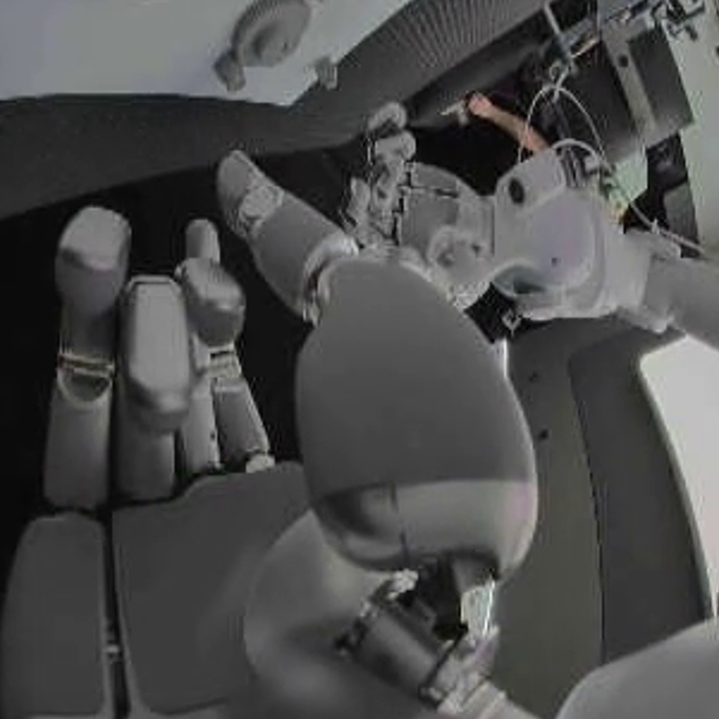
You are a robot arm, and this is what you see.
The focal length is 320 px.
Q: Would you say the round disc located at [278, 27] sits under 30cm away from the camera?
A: Yes
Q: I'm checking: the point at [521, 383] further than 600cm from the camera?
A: No
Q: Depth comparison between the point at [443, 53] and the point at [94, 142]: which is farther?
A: point at [443, 53]
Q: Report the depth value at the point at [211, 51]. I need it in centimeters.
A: 16.1
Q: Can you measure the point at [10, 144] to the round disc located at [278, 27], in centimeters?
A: 19.4
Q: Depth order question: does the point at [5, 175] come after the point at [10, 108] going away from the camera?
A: Yes
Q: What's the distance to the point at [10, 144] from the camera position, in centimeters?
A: 9.5
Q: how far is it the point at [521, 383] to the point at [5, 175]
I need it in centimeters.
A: 280.7
